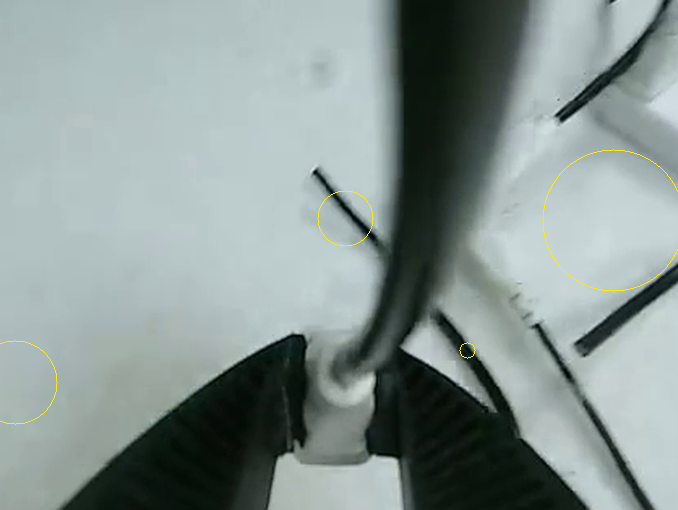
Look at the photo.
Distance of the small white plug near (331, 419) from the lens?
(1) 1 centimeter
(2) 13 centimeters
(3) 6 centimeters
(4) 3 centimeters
(2)
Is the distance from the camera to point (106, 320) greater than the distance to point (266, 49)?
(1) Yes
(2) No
(2)
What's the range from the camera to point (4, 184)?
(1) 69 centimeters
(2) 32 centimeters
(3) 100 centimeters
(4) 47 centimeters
(2)
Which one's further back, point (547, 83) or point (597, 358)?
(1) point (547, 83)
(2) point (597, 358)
(1)
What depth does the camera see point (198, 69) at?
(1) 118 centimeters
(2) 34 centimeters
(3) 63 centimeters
(2)
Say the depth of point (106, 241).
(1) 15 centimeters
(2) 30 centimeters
(2)
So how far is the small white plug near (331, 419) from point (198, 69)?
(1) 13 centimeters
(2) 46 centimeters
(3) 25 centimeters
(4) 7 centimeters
(3)
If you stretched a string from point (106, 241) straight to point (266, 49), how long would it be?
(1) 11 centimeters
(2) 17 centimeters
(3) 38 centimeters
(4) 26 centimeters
(1)
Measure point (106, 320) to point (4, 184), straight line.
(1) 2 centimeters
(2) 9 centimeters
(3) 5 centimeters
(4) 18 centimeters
(2)
